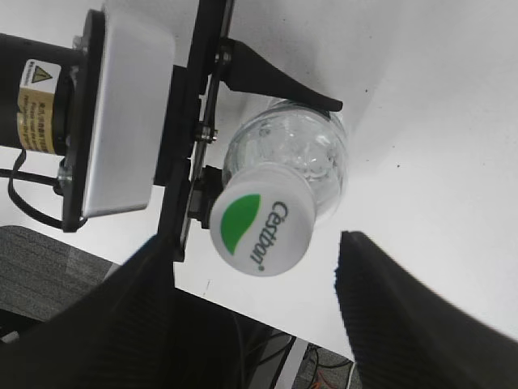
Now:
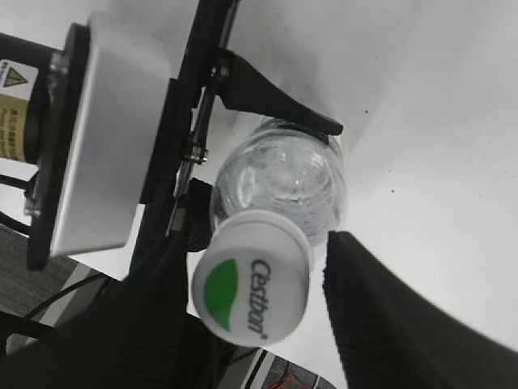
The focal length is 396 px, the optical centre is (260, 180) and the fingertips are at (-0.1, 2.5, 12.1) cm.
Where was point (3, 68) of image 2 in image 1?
[30, 66]
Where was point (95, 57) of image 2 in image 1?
[111, 33]
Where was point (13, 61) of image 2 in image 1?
[38, 60]
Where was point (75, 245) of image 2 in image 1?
[105, 205]
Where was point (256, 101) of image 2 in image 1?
[259, 82]
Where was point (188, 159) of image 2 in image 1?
[199, 139]
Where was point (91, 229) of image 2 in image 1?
[116, 191]
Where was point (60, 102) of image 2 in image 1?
[82, 80]
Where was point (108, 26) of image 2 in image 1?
[120, 9]
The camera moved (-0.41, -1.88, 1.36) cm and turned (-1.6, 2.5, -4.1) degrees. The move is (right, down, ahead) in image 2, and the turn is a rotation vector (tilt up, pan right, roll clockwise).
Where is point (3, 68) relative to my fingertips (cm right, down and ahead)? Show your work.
Match in image 1: (30, 66)
Lens distortion: small
Corrected for the turn = (30, 66) rotated by (1.6, -2.5, 4.1) degrees = (14, 33)
Disparity in y = 33 - 68 = -35 px
Pixels from centre = 33 - 180 = -147 px
Depth = (focal length * move down - pixels from centre * move ahead) / disparity = (396 * (-1.88) - (-147) * 1.36) / (-35) = (-744.48 - (-199.92)) / (-35) = -544.56 / (-35) = 15.6 cm
Right of the camera = (x - centre x) * depth / focal length = (3 - 260) * 15.6 / 396 = -10.1 cm
Down from the camera = (y - centre y) * depth / focal length = (68 - 180) * 15.6 / 396 = -4.4 cm
From the fingertips = (right, down, depth) - fingertips = (-10.1, -4.4, 15.6) - (-0.1, 2.5, 12.1) = (-10.0, -6.9, 3.5) cm
Between the fingers? no
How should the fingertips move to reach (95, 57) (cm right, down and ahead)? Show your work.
Match in image 1: (111, 33)
Lens distortion: small
Corrected for the turn = (111, 33) rotated by (1.6, -2.5, 4.1) degrees = (101, 6)
Disparity in y = 6 - 57 = -51 px
Pixels from centre = 6 - 180 = -174 px
Depth = (focal length * move down - pixels from centre * move ahead) / disparity = (396 * (-1.88) - (-174) * 1.36) / (-51) = (-744.48 - (-236.64)) / (-51) = -507.84 / (-51) = 10.0 cm
Right of the camera = (x - centre x) * depth / focal length = (95 - 260) * 10.0 / 396 = -4.2 cm
Down from the camera = (y - centre y) * depth / focal length = (57 - 180) * 10.0 / 396 = -3.1 cm
From the fingertips = (right, down, depth) - fingertips = (-4.2, -3.1, 10.0) - (-0.1, 2.5, 12.1) = (-4.1, -5.6, -2.1) cm
Between the fingers? no
